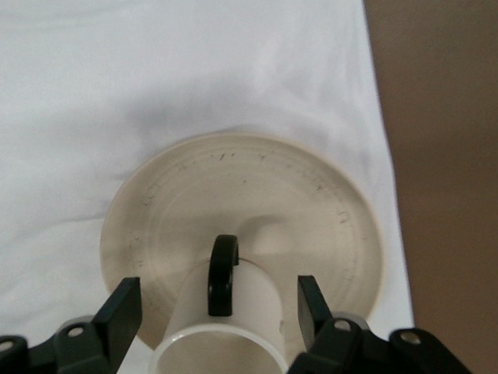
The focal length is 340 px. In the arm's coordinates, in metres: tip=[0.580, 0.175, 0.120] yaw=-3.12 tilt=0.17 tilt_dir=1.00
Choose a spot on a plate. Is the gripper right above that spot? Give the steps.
Plate: pixel (248, 181)
Where the gripper would land: (240, 202)
Gap right in the picture: about 0.007 m
Gap up in the picture: about 0.018 m
Picture right, in the arm's axes = (cos(yaw), sin(yaw)) = (cos(-3.12), sin(-3.12)) = (-1.000, -0.022)
Picture up, in the arm's axes = (-sin(yaw), cos(yaw)) = (0.022, -1.000)
Move = gap right * picture right + gap up * picture up = 0.007 * (-1.000, -0.022) + 0.018 * (0.022, -1.000) = (-0.007, -0.018) m
New position = tip + move = (0.580, 0.175) + (-0.007, -0.018) = (0.573, 0.157) m
Distance to move = sqrt((-0.007)^2 + (-0.018)^2) = 0.019 m
Lined up (within 0.02 m)? 0.019 < 0.02, so yes
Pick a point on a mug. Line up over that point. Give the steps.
Mug: pixel (257, 303)
Where the gripper would land: (240, 202)
Gap right in the picture: about 0.016 m
Gap up in the picture: about -0.060 m
Picture right, in the arm's axes = (cos(yaw), sin(yaw)) = (cos(-3.12), sin(-3.12)) = (-1.000, -0.022)
Picture up, in the arm's axes = (-sin(yaw), cos(yaw)) = (0.022, -1.000)
Move = gap right * picture right + gap up * picture up = 0.016 * (-1.000, -0.022) + (-0.060) * (0.022, -1.000) = (-0.017, 0.060) m
New position = tip + move = (0.580, 0.175) + (-0.017, 0.060) = (0.563, 0.235) m
Distance to move = sqrt((-0.017)^2 + 0.060^2) = 0.062 m
Lined up before the move (within 0.02 m)? 0.062 >= 0.02, so no
